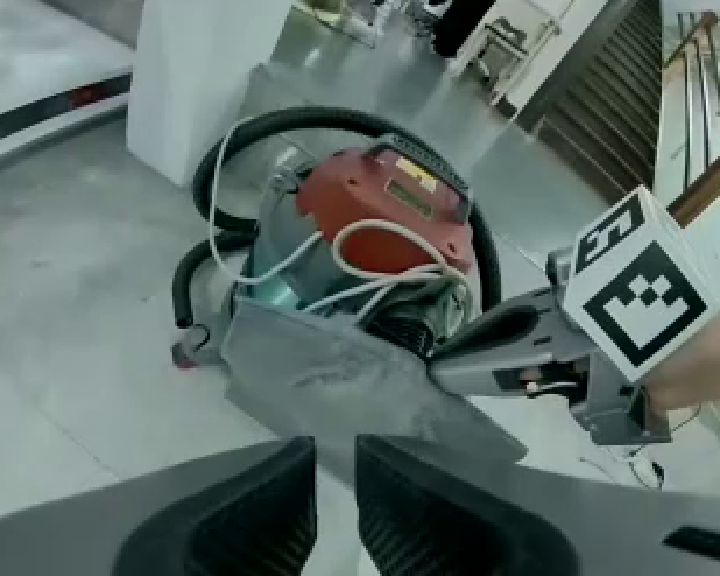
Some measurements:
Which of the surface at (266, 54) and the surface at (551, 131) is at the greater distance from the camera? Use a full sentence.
Checking the surface at (266, 54) against the surface at (551, 131), the farther from the camera turns out to be the surface at (551, 131).
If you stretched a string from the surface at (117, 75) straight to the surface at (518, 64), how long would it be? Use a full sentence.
The surface at (117, 75) and the surface at (518, 64) sit about 2254 millimetres from each other.
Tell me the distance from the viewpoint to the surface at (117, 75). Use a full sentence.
From the lens, the surface at (117, 75) is about 684 millimetres away.
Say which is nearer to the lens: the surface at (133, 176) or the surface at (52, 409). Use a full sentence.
From the camera's viewpoint, the closer of the surface at (133, 176) and the surface at (52, 409) is the surface at (52, 409).
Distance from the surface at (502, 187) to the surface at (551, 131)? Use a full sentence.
From the surface at (551, 131) to the surface at (502, 187) it is 1593 millimetres.
